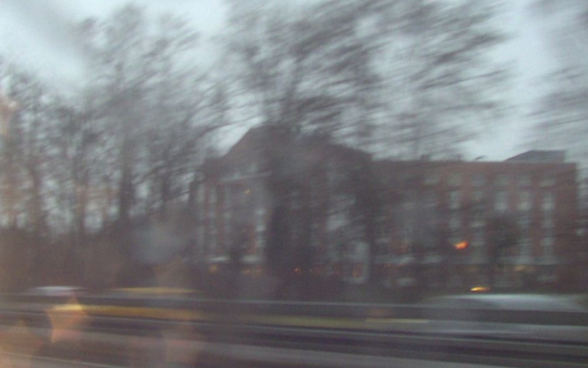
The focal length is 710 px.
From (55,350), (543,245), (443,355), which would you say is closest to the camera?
(443,355)

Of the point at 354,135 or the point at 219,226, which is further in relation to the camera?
the point at 219,226

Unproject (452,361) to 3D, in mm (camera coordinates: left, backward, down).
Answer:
(-2124, -9703, 2341)

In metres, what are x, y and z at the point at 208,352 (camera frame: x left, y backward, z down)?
(1.56, -12.55, 2.96)

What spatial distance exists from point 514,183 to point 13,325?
89.8ft

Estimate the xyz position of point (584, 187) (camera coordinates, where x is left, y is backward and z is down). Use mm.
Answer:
(-10018, -26263, 222)

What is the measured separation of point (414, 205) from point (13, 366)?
2174 cm

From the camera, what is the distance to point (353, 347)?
10.4 m

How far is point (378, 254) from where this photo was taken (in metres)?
36.8

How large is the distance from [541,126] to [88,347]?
26104mm

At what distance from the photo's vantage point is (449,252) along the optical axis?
33.9 m

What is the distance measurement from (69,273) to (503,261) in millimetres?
33528

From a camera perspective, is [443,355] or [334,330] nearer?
[443,355]

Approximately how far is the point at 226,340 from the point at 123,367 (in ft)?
6.21

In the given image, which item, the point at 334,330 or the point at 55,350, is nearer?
the point at 334,330

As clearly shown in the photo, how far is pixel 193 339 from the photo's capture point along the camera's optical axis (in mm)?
12277

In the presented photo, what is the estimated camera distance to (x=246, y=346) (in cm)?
1147

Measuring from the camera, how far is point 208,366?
11510 mm

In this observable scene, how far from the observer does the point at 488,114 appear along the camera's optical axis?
34.6 m

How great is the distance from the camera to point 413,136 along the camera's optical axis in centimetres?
3627

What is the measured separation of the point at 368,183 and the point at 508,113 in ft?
23.4

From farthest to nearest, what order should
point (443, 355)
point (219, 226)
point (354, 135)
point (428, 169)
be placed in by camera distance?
point (219, 226)
point (354, 135)
point (428, 169)
point (443, 355)

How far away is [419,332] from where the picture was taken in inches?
420
